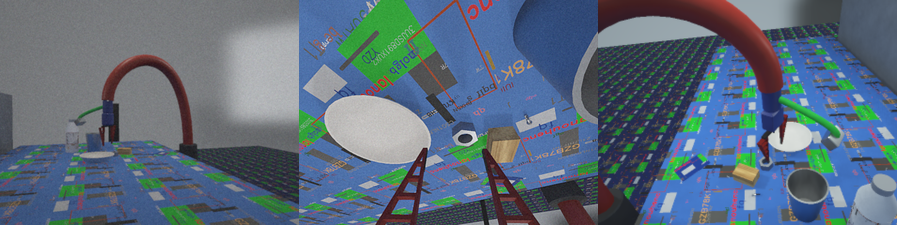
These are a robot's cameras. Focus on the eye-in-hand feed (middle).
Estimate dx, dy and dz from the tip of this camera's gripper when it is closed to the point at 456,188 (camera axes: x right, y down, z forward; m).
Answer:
(0.013, 0.158, 0.185)

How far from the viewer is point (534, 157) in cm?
23.3

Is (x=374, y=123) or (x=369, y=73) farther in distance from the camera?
(x=374, y=123)

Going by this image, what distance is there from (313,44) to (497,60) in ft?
0.577

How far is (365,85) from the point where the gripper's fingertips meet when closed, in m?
0.125

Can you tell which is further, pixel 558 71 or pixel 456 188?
pixel 456 188

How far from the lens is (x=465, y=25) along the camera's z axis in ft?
0.353

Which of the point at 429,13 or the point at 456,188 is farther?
the point at 456,188

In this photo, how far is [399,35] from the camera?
0.112 m

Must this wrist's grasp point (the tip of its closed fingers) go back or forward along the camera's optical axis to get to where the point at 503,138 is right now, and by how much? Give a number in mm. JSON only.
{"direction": "forward", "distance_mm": 30}

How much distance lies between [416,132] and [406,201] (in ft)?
1.039

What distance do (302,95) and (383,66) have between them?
4.49 inches

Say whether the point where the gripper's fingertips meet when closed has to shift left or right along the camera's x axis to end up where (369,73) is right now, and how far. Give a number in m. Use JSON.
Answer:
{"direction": "left", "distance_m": 0.093}

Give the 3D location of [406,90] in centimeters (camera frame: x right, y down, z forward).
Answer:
(-4.9, -2.6, 14.6)

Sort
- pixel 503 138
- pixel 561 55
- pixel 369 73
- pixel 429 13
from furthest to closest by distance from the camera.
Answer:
1. pixel 503 138
2. pixel 369 73
3. pixel 429 13
4. pixel 561 55

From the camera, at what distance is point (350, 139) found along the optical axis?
174mm

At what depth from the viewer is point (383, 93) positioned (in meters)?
0.149

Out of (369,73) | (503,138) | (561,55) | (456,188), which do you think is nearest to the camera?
(561,55)

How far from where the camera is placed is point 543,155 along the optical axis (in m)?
0.230

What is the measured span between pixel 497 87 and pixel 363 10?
0.469ft

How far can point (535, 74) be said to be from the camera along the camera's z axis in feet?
0.441

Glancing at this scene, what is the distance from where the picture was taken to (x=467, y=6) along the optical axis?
0.100 metres

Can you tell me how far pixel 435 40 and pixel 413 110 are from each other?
8.7cm

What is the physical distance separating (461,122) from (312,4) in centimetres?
17.8

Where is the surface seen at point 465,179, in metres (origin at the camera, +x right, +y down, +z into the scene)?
(0.039, 0.153, 0.287)

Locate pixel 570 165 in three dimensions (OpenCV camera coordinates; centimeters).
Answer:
(24.8, 10.6, 25.1)

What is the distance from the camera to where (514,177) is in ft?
0.928
